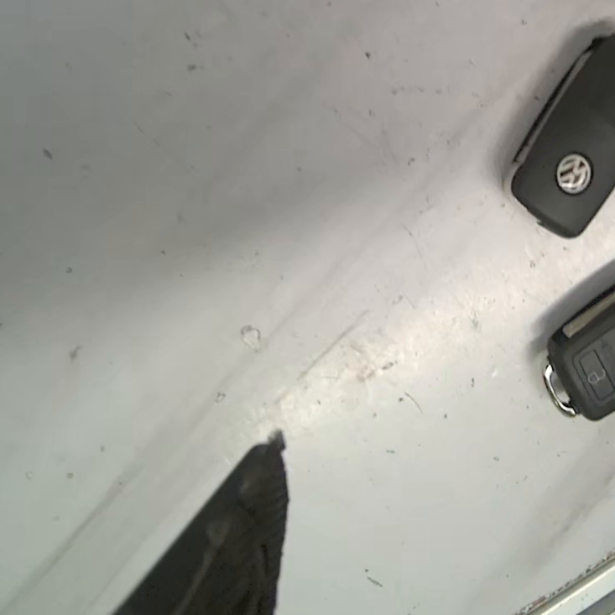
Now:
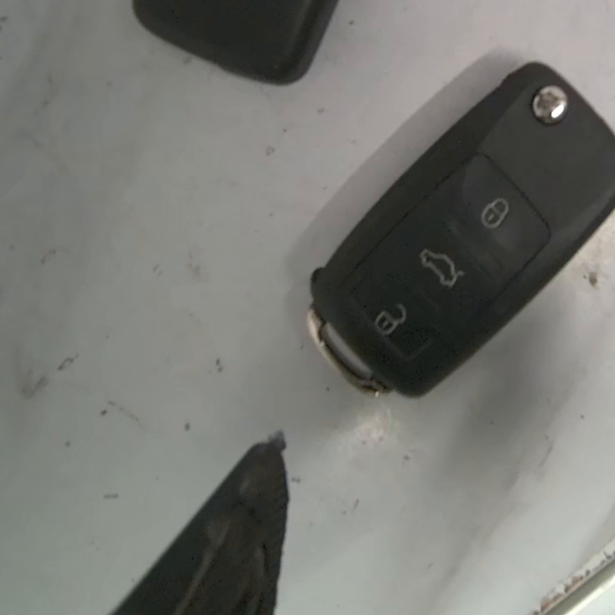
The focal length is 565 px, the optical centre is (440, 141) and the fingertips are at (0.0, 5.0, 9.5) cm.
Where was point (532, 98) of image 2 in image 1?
out of view
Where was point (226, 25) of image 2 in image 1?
[561, 207]
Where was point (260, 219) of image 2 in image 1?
[519, 302]
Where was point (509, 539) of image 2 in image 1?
[600, 513]
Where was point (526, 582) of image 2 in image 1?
[602, 540]
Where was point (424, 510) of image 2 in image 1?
[560, 489]
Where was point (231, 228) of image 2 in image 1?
[502, 304]
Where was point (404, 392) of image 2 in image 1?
[587, 416]
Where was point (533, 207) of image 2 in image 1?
out of view
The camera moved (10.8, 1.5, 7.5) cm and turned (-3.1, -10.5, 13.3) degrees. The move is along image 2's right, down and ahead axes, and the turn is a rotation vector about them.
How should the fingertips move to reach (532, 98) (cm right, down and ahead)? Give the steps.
Same point in image 1: out of view, so can't triangulate
Depth ≈ 10.1 cm
Right of the camera = (x - centre x) × depth / focal length = (532 - 440) × 10.1 / 565 = 1.6 cm
Down from the camera = (y - centre y) × depth / focal length = (98 - 141) × 10.1 / 565 = -0.8 cm
From the fingertips = (right, down, depth) - fingertips = (1.6, -0.8, 10.1) - (0.0, 5.0, 9.5) = (1.6, -5.8, 0.6) cm
Between the fingers? no
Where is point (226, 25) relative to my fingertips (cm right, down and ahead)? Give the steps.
Same point in image 1: (561, 207)
Lens distortion: small
Corrected for the turn = (561, 207) rotated by (3.1, 10.5, -13.3) degrees = (683, 136)
Parallax in x = 683 - 226 = 457 px
Pixels from centre = 683 - 440 = 243 px
Depth = (focal length × move right - pixels from centre × move ahead) / parallax = (565 × 10.8 - 243 × 7.5) / 457 = (6102 - 1822.5) / 457 = 4279.5 / 457 = 9.4 cm
Right of the camera = (x - centre x) × depth / focal length = (226 - 440) × 9.4 / 565 = -3.6 cm
Down from the camera = (y - centre y) × depth / focal length = (25 - 141) × 9.4 / 565 = -1.9 cm
From the fingertips = (right, down, depth) - fingertips = (-3.6, -1.9, 9.4) - (0.0, 5.0, 9.5) = (-3.6, -6.9, -0.1) cm
Between the fingers? no
